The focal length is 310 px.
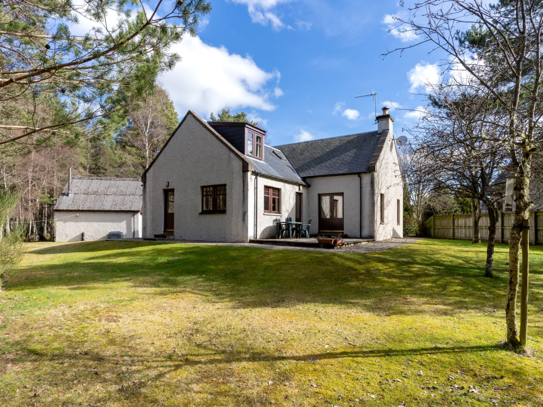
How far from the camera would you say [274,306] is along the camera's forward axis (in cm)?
663

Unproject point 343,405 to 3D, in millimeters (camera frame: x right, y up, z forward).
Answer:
(751, -2100, 3234)

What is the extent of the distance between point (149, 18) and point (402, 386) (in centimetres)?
730

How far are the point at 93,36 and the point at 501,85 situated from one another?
11021 millimetres

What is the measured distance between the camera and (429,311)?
6.35 metres

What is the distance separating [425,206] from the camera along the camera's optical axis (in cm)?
2980

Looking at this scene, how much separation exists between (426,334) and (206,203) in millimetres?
13574

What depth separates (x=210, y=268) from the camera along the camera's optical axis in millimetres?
10500

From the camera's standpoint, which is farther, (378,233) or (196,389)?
(378,233)

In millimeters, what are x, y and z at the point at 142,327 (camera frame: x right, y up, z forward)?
(-2210, -2121, 5312)

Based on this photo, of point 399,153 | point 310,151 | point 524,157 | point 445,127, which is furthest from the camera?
point 399,153

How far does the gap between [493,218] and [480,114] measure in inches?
203

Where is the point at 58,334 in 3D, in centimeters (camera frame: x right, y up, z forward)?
(-336, -207, 492)

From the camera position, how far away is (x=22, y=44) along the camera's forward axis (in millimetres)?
6414

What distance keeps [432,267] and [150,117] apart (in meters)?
30.5

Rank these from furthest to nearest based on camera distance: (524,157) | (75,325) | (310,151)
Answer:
(310,151) > (75,325) > (524,157)

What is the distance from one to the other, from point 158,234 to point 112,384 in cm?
1565

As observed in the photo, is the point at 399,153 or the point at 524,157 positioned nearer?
the point at 524,157

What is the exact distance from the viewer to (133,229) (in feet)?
93.2

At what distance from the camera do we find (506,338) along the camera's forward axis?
4.79m

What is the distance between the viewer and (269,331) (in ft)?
16.9

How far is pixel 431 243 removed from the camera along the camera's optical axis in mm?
18953

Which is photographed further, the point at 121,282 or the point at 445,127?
the point at 121,282
